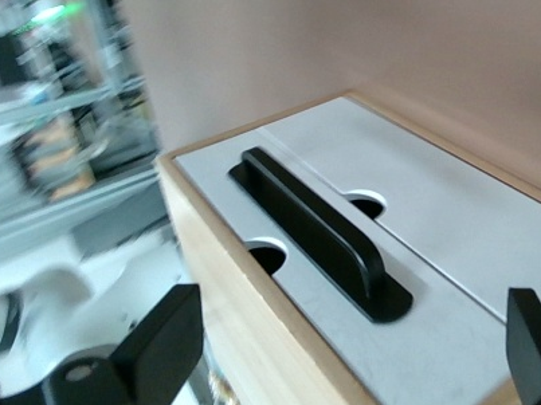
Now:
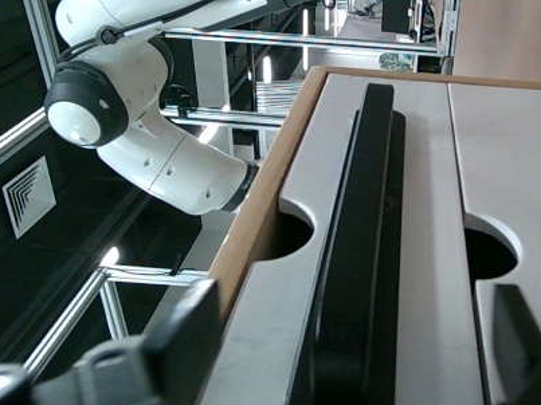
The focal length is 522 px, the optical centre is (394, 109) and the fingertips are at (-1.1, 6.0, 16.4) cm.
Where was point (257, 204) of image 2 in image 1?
[238, 251]
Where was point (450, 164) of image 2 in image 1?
[310, 174]
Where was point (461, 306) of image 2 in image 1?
[381, 227]
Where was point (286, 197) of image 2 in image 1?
[247, 240]
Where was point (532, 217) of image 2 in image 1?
[372, 179]
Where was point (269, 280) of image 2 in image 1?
[290, 275]
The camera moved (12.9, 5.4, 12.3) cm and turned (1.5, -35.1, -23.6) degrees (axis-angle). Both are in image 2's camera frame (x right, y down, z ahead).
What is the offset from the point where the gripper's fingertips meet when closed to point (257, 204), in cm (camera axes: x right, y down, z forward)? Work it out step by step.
In image 1: (238, 251)
Lens distortion: small
With the camera's turn undone = (238, 251) rotated by (-1.5, 35.1, 23.6) degrees = (511, 255)
Disparity in x = 511 - 257 = 254 px
Pixels from centre = 511 - 394 = 117 px
Depth = (focal length * move right - pixels from centre * move ahead) / disparity = (522 * 12.9 - 117 * 12.3) / 254 = (6733.8 - 1439.1) / 254 = 5294.7 / 254 = 20.8 cm
Right of the camera = (x - centre x) * depth / focal length = (257 - 394) * 20.8 / 522 = -5.5 cm
Down from the camera = (y - centre y) * depth / focal length = (204 - 109) * 20.8 / 522 = 3.8 cm
Offset = (right, down, depth) - fingertips = (-5.5, 3.8, 20.8) - (-1.1, 6.0, 16.4) = (-4.4, -2.2, 4.4) cm
Would the fingertips close on that exact spot? no
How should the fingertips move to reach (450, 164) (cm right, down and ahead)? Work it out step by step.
In image 1: (310, 174)
Lens distortion: small
With the camera's turn undone = (310, 174) rotated by (-1.5, 35.1, 23.6) degrees = (613, 222)
Disparity in x = 613 - 450 = 163 px
Pixels from centre = 613 - 394 = 219 px
Depth = (focal length * move right - pixels from centre * move ahead) / disparity = (522 * 12.9 - 219 * 12.3) / 163 = (6733.8 - 2693.7) / 163 = 4040.1 / 163 = 24.8 cm
Right of the camera = (x - centre x) * depth / focal length = (450 - 394) * 24.8 / 522 = 2.7 cm
Down from the camera = (y - centre y) * depth / focal length = (164 - 109) * 24.8 / 522 = 2.6 cm
Offset = (right, down, depth) - fingertips = (2.7, 2.6, 24.8) - (-1.1, 6.0, 16.4) = (3.8, -3.4, 8.4) cm
Would the fingertips close on that exact spot? no
